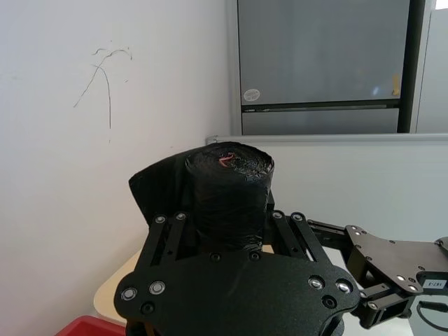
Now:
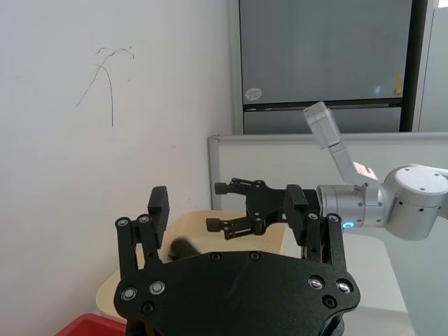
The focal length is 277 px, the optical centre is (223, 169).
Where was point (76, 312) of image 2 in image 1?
[73, 314]
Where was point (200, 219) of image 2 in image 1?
hidden
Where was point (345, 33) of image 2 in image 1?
[343, 34]
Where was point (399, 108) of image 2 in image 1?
[397, 109]
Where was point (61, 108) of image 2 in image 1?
[58, 109]
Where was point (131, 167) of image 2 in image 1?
[129, 168]
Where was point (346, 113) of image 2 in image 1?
[344, 113]
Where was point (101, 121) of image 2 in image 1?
[98, 122]
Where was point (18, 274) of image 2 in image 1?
[14, 277]
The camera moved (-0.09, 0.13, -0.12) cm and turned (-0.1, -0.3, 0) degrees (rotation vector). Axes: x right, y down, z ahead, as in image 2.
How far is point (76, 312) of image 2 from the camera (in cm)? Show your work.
Match in image 1: (73, 314)
Lens distortion: small
With the camera's turn undone = (73, 314) rotated by (0.1, 0.3, 0) degrees = (75, 313)
Parallax in x = 75 - 76 = -1 px, too small to triangulate
Depth ≈ 45.9 cm
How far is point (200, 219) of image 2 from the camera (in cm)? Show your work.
Match in image 1: hidden, so can't triangulate
Depth ≈ 76.1 cm
